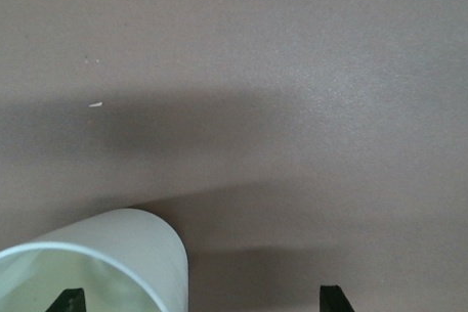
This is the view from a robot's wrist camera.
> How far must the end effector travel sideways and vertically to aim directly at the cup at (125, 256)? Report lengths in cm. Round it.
left by 2, then up by 3
